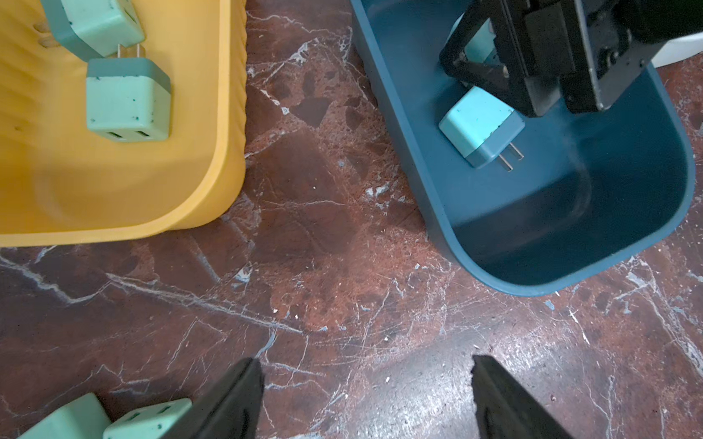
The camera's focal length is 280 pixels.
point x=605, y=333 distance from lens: 20.9 cm
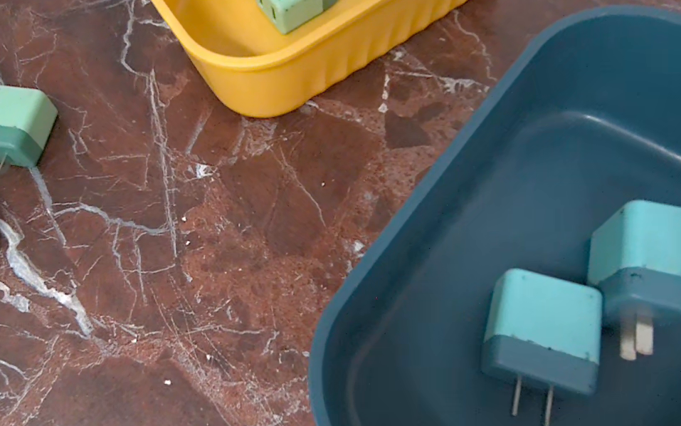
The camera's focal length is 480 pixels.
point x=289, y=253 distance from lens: 27.8 cm
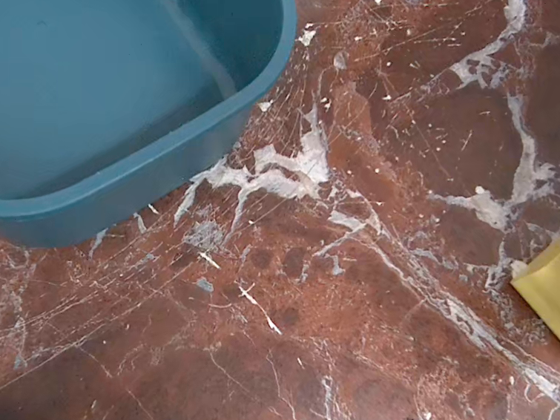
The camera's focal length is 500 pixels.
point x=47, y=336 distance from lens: 20.0 cm
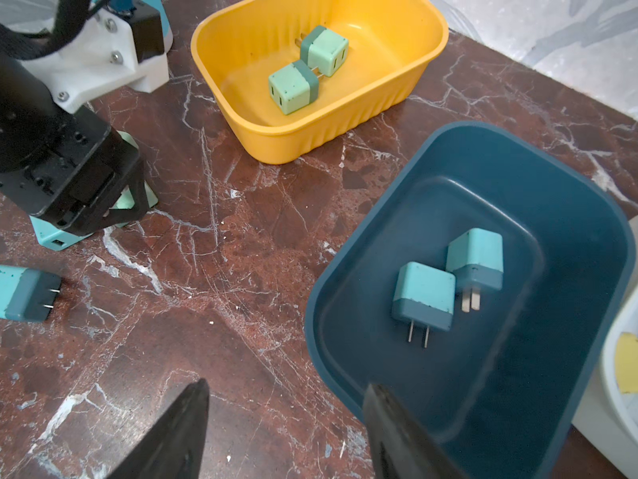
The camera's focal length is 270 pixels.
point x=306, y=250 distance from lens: 26.5 cm
